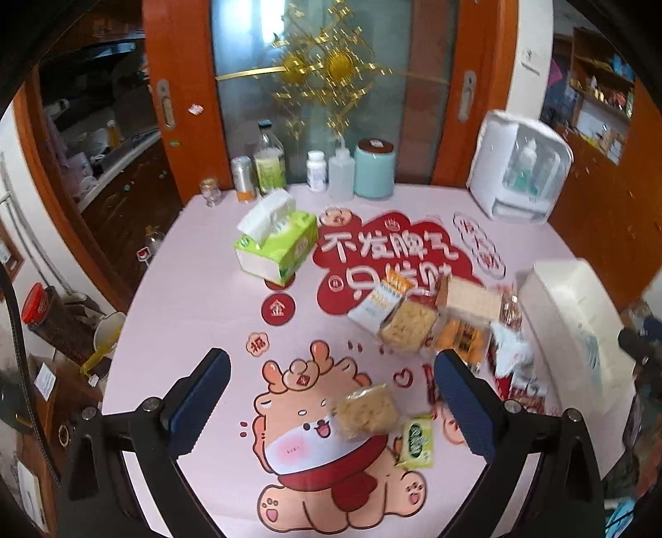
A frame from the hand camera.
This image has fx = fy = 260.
- point x=264, y=150 → point x=147, y=356 length (centimetres): 50
- further back: point x=487, y=291 or point x=382, y=215: point x=382, y=215
- shallower of point x=263, y=330 and point x=221, y=87: point x=263, y=330
- closest to lens, point x=477, y=342 or point x=264, y=150: point x=477, y=342
- point x=147, y=356 distance from lens (centimetres): 33
